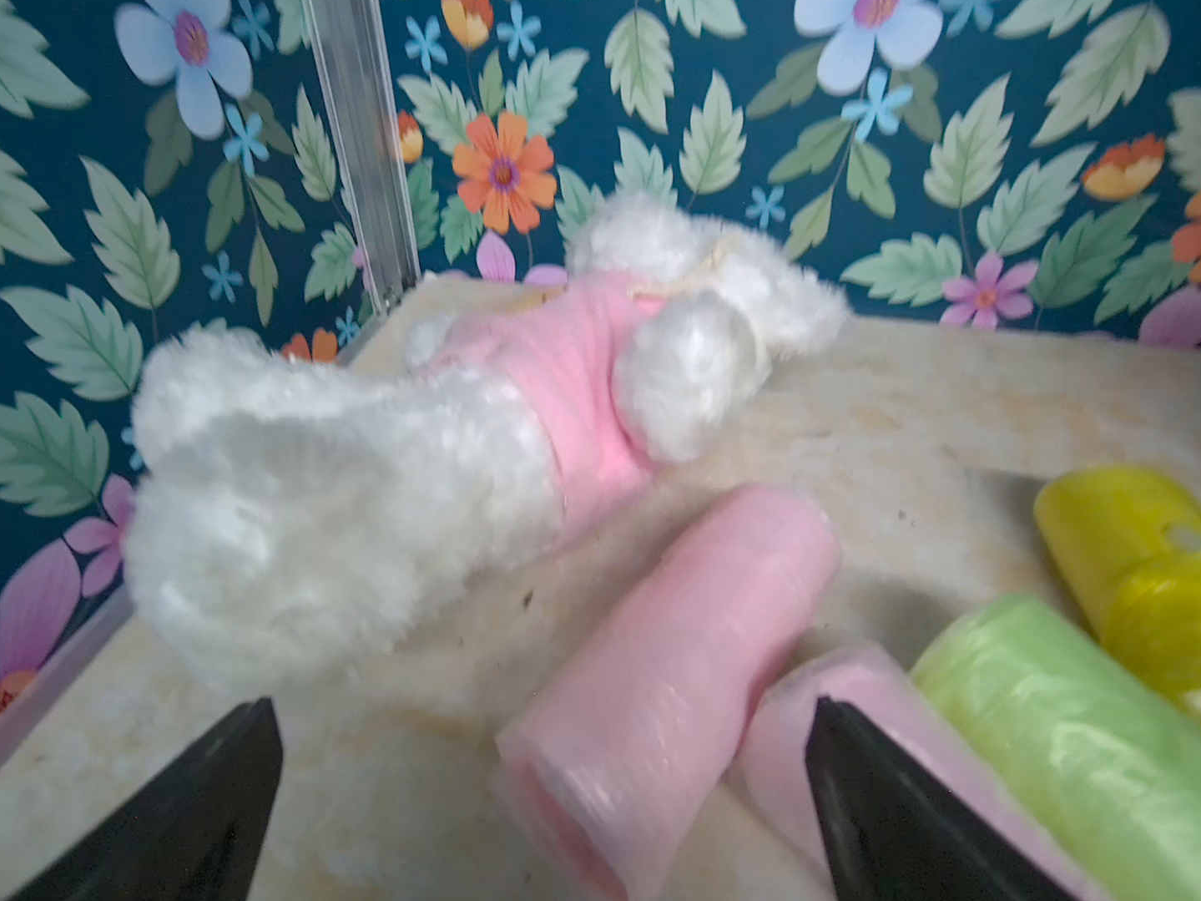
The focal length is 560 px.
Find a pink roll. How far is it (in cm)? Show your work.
Position in the image: (620, 745)
Edges: (592, 638), (745, 723)
Span in pixels = sqrt((745 - 592)**2 + (723 - 638)**2) = 175 px
Physical span ~ 5.1 cm
Distance = focal length * physical span / span in pixels = 560 * 5.1 / 175 = 16.3 cm
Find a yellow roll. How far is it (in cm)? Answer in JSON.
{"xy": [1188, 620], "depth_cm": 19.1}
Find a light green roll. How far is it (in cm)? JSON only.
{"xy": [1172, 821], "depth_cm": 14.0}
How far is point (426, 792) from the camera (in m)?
0.19
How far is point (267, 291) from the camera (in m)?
0.41
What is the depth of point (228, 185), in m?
0.37
